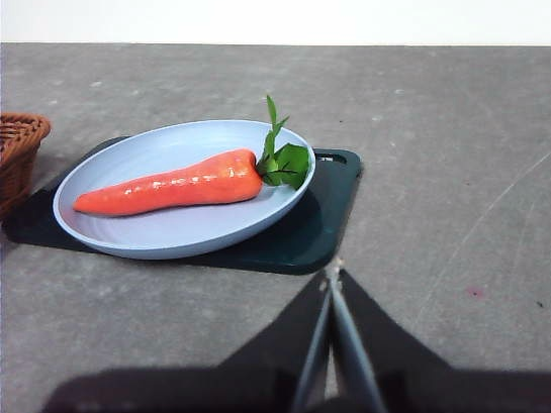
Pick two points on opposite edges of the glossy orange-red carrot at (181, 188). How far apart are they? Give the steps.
Actual size: about 12.8 cm
Endpoints: (88, 212), (256, 170)
Size in the image = sqrt((256 - 88)^2 + (212 - 170)^2) = 173 px
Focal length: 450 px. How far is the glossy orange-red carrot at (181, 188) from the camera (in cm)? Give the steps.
Depth = focal length * actual size / size in the image = 450 * 12.8 / 173 = 33.3 cm
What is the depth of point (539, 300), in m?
0.276
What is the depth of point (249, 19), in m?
0.749
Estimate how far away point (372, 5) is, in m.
0.701
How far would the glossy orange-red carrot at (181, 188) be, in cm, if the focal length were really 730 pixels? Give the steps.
Depth = focal length * actual size / size in the image = 730 * 12.8 / 173 = 54.0 cm
